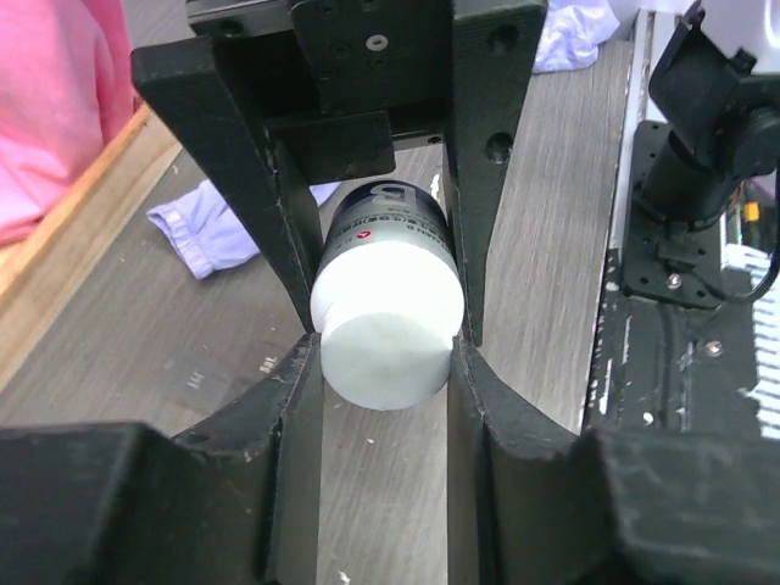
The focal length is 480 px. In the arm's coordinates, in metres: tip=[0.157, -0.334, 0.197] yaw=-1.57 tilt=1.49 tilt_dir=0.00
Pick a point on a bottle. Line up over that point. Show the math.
Bottle: pixel (388, 301)
Where the gripper would land: (383, 349)
Error right in the image ≈ 0.003 m
Error up in the image ≈ 0.001 m
Image right, in the arm's axes = (cos(yaw), sin(yaw)) = (cos(-1.57), sin(-1.57)) = (0.001, -1.000)
Image up, in the arm's axes = (-sin(yaw), cos(yaw)) = (1.000, 0.001)
Move = error right * image right + error up * image up = 0.003 * (0.001, -1.000) + 0.001 * (1.000, 0.001) = (0.001, -0.003) m
Goal = tip + move = (0.157, -0.334) + (0.001, -0.003) = (0.158, -0.337) m
Length of the move = sqrt(0.001^2 + (-0.003)^2) = 0.003 m
Lined up to begin with (within 0.02 m)? 0.003 < 0.02, so yes
